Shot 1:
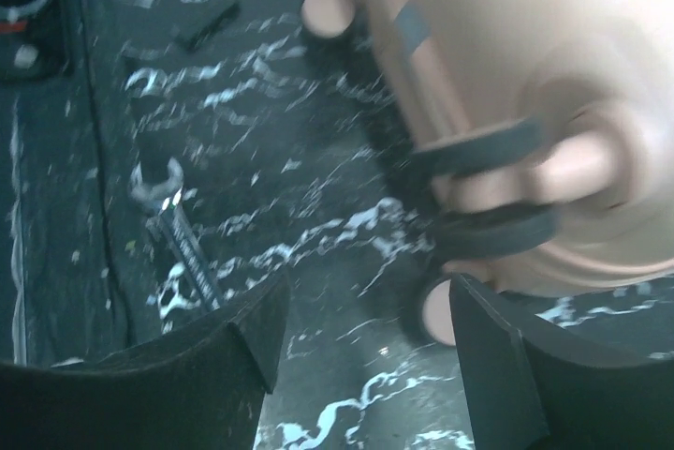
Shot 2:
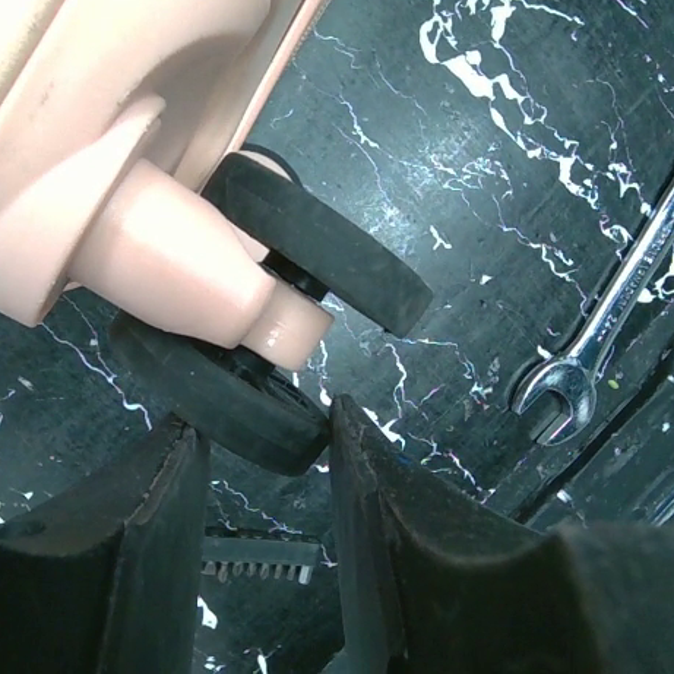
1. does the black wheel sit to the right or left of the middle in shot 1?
right
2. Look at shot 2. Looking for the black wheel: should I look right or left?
left
